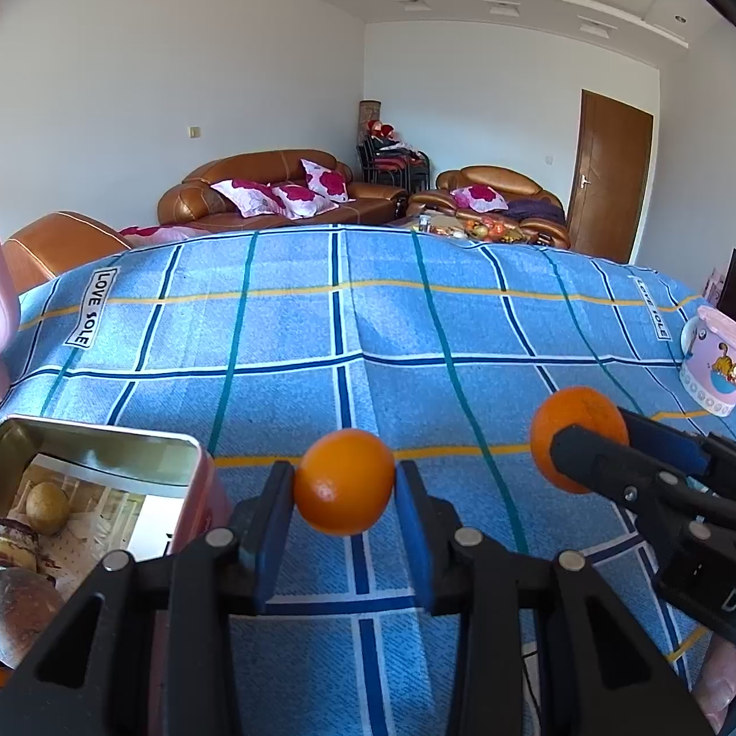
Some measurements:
The real-world width of the small orange at (345, 477) is close to 32 mm.
From where the picture was taken, the small orange at (345, 477) is about 107 mm away.
